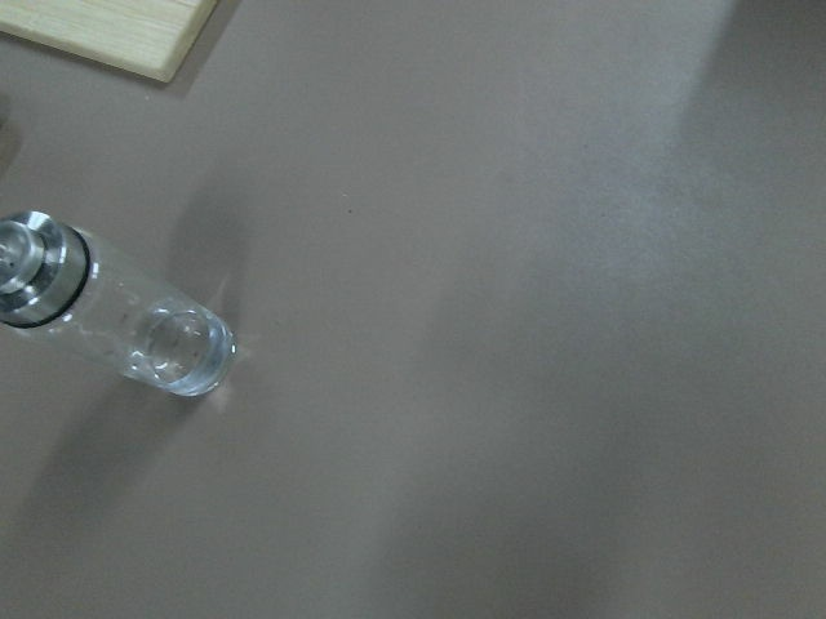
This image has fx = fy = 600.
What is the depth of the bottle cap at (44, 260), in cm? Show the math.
Real size: about 4.9 cm
Edges: (44, 214), (44, 323)
Size in the image = 323 - 214 = 109 px
Depth = focal length * real size / size in the image = 600 * 4.9 / 109 = 27.0 cm
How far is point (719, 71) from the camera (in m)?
0.421
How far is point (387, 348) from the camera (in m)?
0.402
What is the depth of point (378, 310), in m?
0.410
